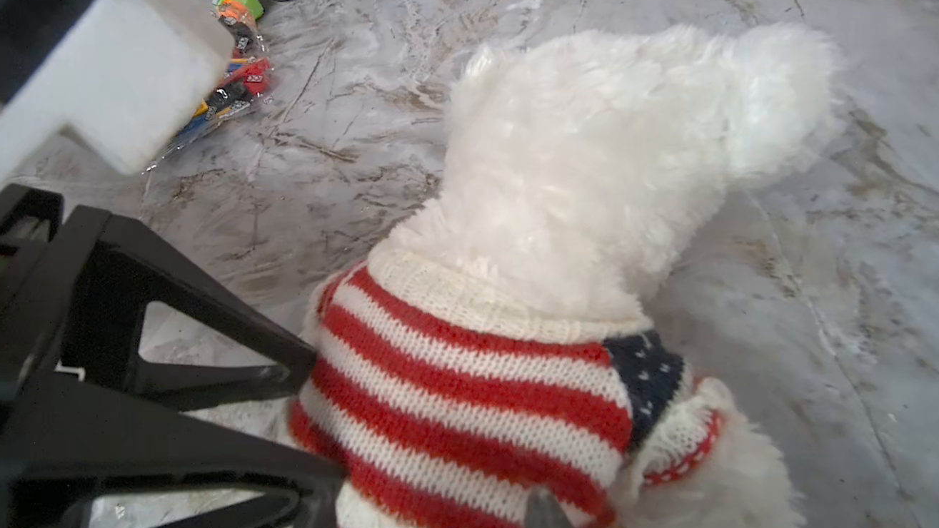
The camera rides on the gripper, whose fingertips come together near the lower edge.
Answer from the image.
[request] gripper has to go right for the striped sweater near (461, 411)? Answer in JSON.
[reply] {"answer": true}
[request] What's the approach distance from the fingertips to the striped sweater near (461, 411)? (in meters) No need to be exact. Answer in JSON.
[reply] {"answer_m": 0.04}
